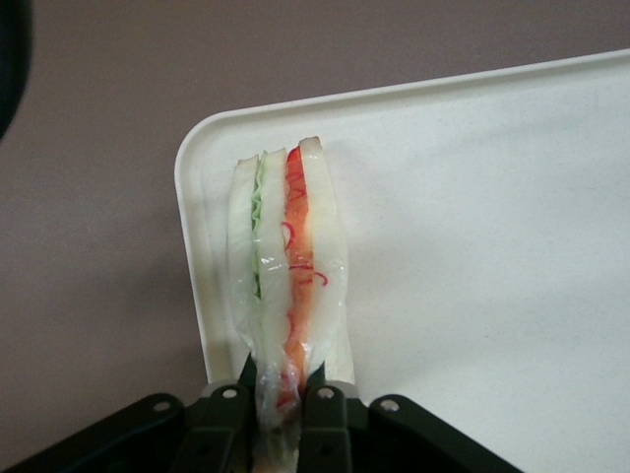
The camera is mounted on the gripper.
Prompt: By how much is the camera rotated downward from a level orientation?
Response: 84°

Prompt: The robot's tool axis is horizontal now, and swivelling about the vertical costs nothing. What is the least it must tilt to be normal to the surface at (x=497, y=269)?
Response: 90°

